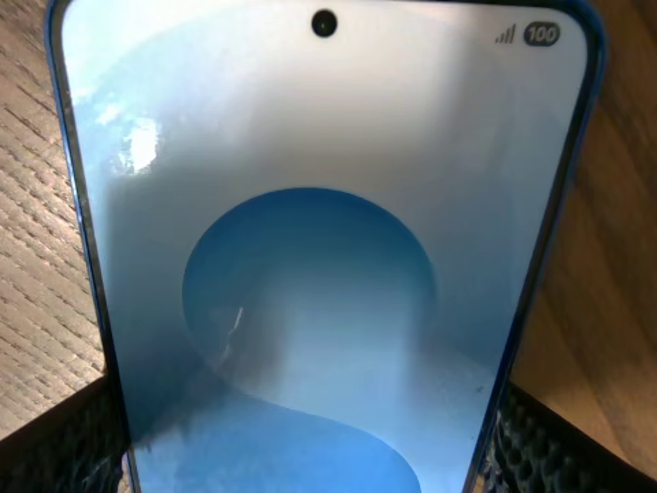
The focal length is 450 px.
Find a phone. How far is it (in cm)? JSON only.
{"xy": [322, 144], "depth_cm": 6.8}
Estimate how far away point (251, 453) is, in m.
0.092
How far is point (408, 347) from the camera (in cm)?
8.1
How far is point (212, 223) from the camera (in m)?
0.073
